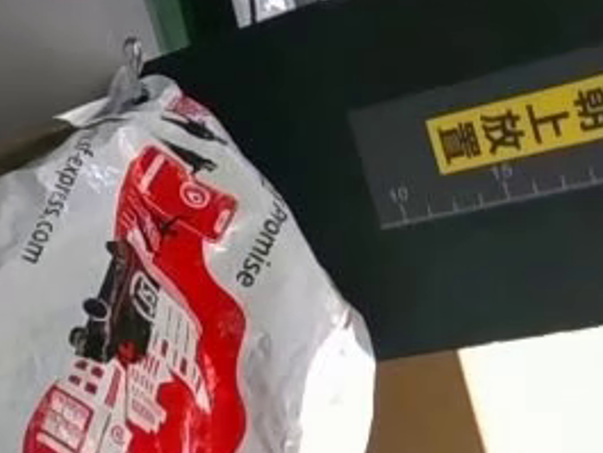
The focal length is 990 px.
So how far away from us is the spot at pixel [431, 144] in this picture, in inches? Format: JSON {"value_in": 15.2}
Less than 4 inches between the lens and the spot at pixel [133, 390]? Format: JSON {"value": false}
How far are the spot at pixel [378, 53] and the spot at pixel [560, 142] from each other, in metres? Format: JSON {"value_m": 0.071}
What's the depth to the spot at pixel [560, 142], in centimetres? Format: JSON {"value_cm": 37.3}
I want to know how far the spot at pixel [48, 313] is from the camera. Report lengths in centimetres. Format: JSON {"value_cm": 23.0}
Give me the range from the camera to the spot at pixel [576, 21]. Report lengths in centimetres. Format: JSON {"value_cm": 36.4}
